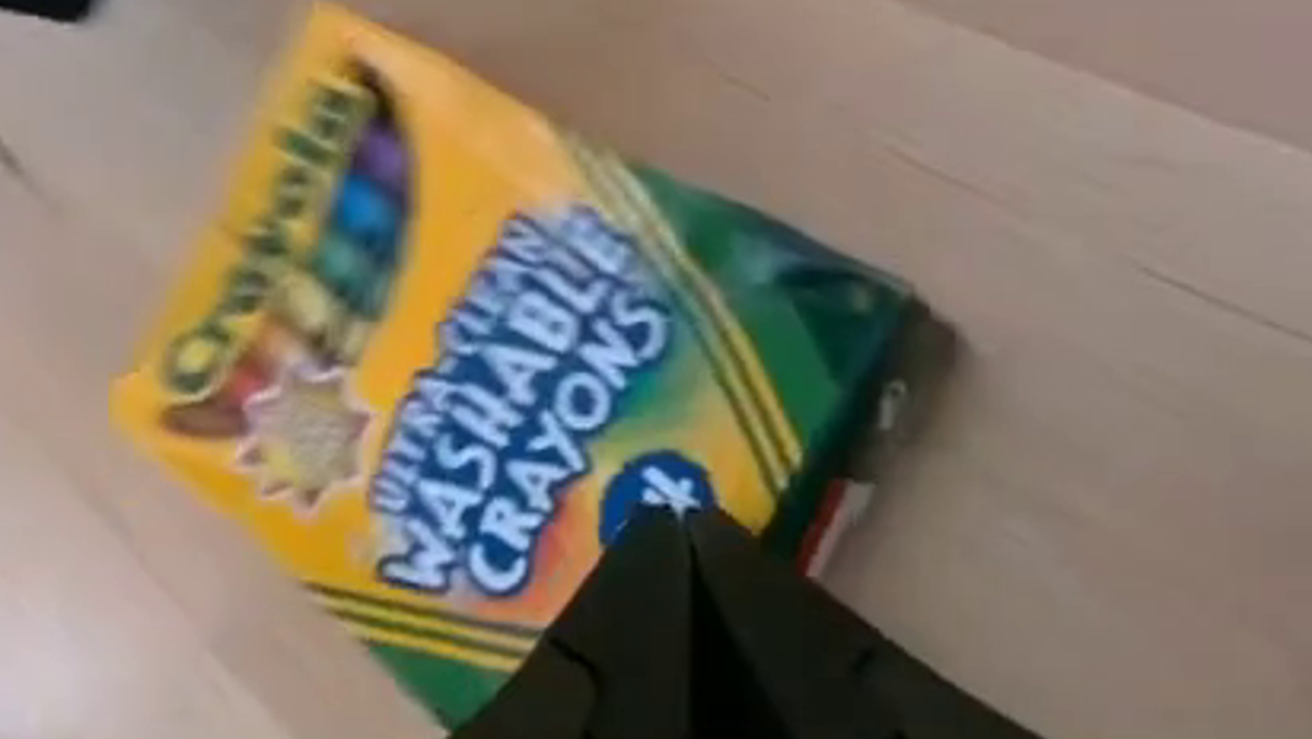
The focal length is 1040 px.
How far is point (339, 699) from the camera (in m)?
0.165
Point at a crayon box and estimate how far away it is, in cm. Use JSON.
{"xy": [504, 402], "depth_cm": 12.6}
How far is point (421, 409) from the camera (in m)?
0.131
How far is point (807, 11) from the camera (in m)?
0.142
